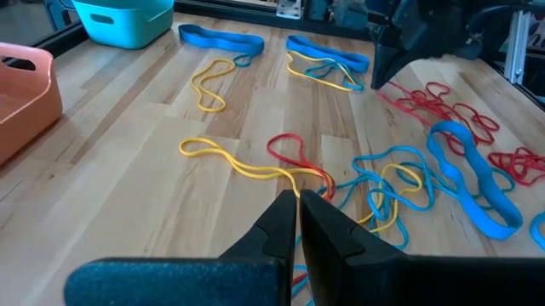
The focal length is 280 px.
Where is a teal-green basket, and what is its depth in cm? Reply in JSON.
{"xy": [123, 22], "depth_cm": 38.2}
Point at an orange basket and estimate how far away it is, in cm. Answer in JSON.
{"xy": [31, 104], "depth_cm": 23.6}
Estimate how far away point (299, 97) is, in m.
0.37
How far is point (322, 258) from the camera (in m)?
0.07
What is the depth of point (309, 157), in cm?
28.4
